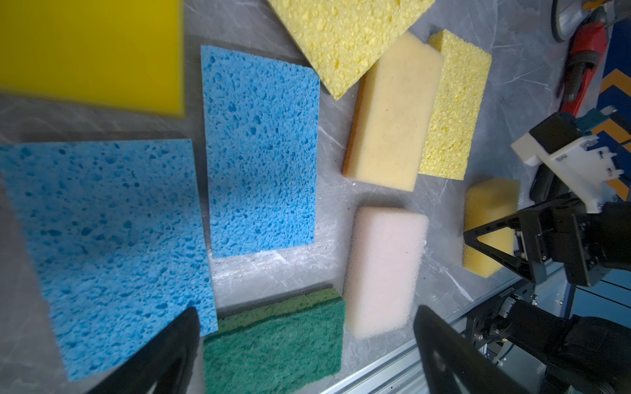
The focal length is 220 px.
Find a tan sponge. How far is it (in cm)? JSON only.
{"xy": [393, 116], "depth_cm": 18.0}
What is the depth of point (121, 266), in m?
0.12
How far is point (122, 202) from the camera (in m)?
0.12
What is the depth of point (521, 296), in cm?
39.5
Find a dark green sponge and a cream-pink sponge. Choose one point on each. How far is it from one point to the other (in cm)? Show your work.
Dark green sponge: pixel (277, 341), depth ~ 17.1 cm
Cream-pink sponge: pixel (385, 269), depth ~ 20.2 cm
Offset in the image plane ~ 10.4 cm
Depth offset = 20.2 - 17.1 = 3.1 cm
Straight-line distance = sqrt(offset in the image plane**2 + depth offset**2) = sqrt(10.4**2 + 3.1**2) = 10.9 cm
